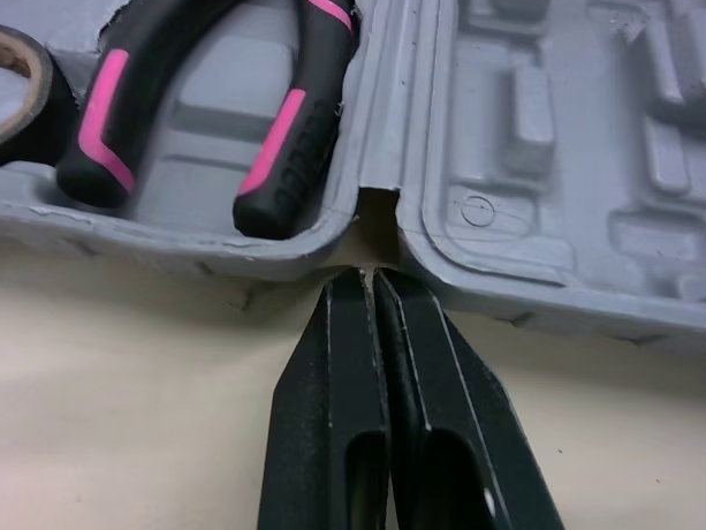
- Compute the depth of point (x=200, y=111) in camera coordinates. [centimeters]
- About 10.3 cm
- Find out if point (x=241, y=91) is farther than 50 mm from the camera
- Yep
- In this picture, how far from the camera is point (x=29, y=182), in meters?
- About 0.083 m
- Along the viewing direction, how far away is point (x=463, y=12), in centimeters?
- About 11.9 cm
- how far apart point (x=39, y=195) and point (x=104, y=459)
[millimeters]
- About 52 mm
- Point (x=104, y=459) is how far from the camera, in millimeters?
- About 88 mm
